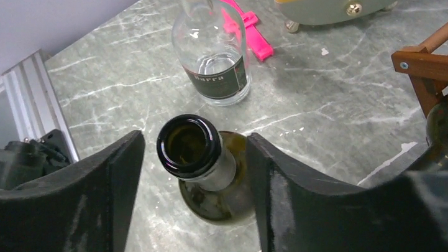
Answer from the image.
Aligning the TCP with the wine bottle at pixel [442, 157] requires a shift to the right.
Along the tool axis, the wine bottle at pixel [442, 157] sits beyond the tool tip by 0.9 in.
